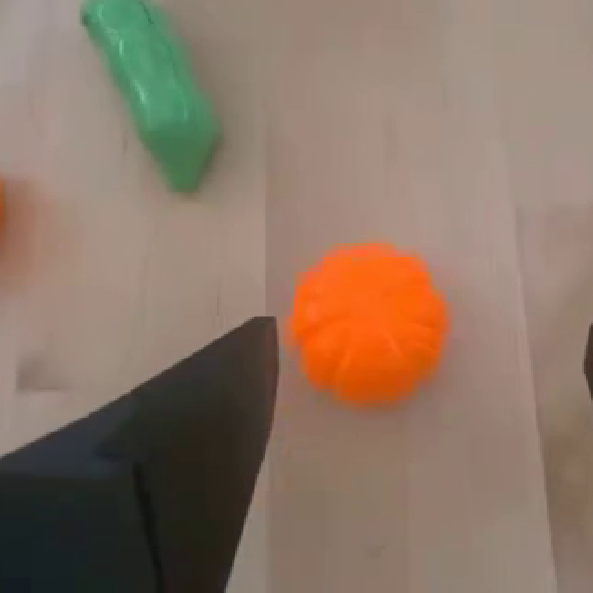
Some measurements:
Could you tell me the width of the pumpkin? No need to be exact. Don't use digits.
Five centimetres.

